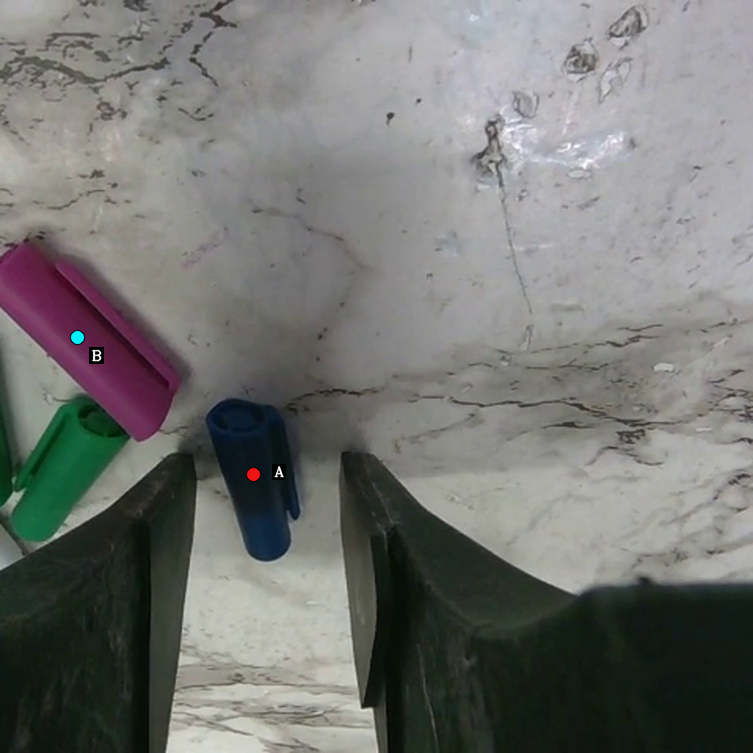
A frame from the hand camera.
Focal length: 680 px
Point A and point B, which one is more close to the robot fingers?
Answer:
point A
